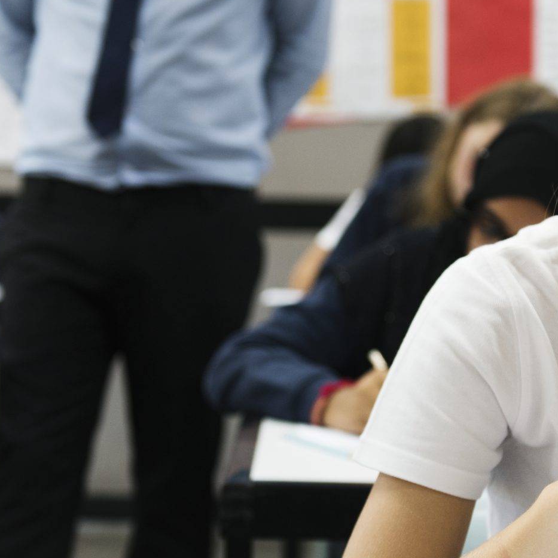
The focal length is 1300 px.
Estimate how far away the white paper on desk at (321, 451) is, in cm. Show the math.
Edges: (250, 468), (377, 472)
Actual size ≈ 13.9 cm
Apparent size = √((377 − 250)² + (472 − 468)²) = 127 px
Depth = focal length × actual size ÷ apparent size = 1300 × 13.9 ÷ 127 = 142.3 cm
